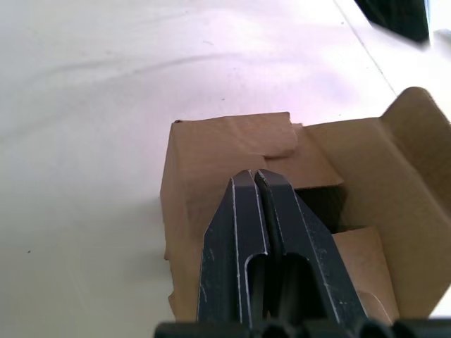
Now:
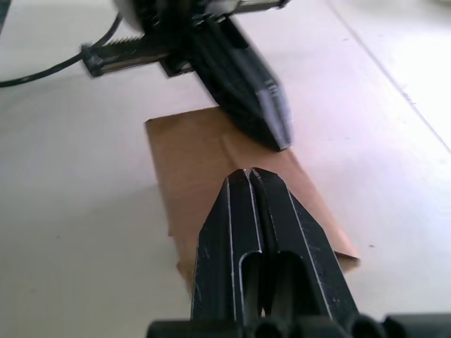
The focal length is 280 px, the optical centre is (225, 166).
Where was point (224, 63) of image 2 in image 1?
moved
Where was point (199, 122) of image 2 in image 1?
[222, 140]
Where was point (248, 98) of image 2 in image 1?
moved
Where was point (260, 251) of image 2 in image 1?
on the gripper
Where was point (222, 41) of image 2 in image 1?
moved
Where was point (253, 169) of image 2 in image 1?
on the gripper
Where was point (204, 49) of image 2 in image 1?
moved
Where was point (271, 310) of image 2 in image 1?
on the gripper
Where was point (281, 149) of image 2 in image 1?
moved
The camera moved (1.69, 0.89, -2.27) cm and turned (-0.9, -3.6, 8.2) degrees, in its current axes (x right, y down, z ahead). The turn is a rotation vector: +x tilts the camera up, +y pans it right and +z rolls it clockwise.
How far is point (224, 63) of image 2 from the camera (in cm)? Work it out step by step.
Same point in image 1: it moved, so can't triangulate
Estimated depth: about 13.4 cm
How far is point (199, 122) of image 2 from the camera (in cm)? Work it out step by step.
Same point in image 1: (222, 140)
Lens distortion: small
Corrected for the turn = (222, 140) rotated by (0.9, 3.6, -8.2) degrees = (236, 135)
Shift in x = 236 - 199 = 37 px
Pixels from centre = 236 - 225 = 11 px
Depth = (focal length * move right - pixels from centre * move ahead) / shift = (280 * 1.69 - 11 * (-2.27)) / 37 = (473.2 - (-24.97)) / 37 = 498.17 / 37 = 13.5 cm
